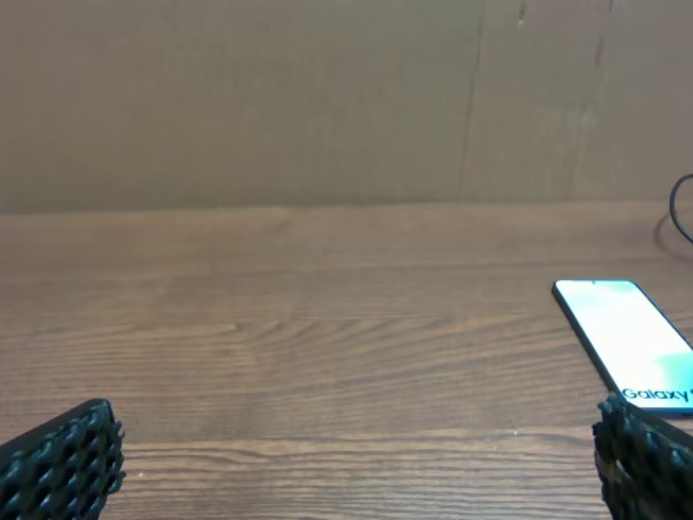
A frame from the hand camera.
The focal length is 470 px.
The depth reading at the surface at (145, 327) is 0.397 metres.
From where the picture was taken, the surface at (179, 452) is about 0.288 metres away.
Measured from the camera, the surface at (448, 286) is 0.443 metres away.
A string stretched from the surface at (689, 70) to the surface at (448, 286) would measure 0.412 metres.
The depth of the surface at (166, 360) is 0.361 metres.
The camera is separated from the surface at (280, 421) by 0.309 metres.
